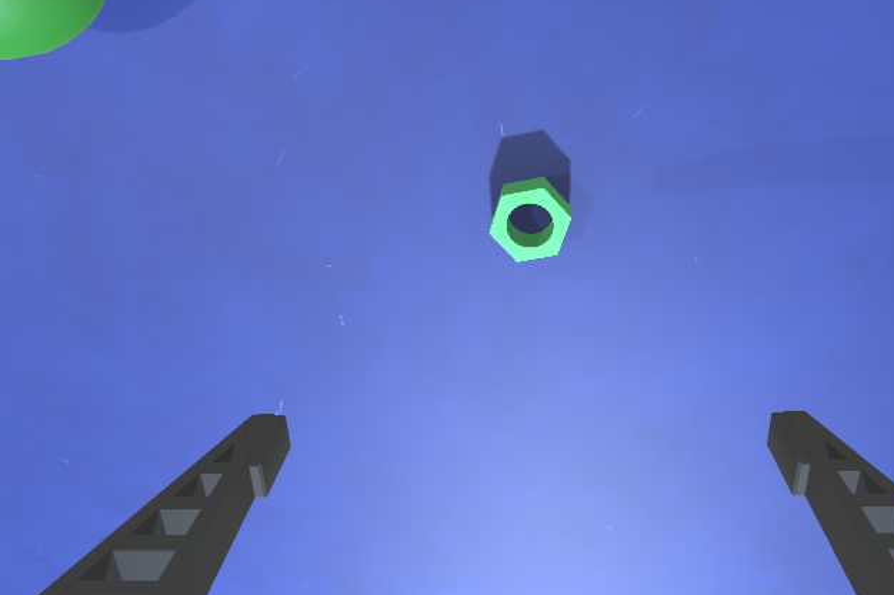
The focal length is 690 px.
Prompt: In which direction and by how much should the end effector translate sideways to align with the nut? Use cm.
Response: Close to 0.5 centimetres to the right.

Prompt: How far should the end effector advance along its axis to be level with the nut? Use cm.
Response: Around 12.4 centimetres to go.

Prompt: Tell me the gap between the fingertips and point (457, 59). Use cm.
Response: Around 14.4 centimetres, I'd say.

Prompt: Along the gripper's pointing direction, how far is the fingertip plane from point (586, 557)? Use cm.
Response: About 13.3 centimetres.

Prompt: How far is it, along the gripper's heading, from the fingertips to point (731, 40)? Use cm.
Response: Approximately 12.9 centimetres.

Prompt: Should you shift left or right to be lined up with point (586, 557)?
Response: For point (586, 557), it's right.

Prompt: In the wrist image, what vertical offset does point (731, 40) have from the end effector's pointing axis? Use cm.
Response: You need 6.0 centimetres up.

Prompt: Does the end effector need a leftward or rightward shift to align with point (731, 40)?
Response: Right, that's it.

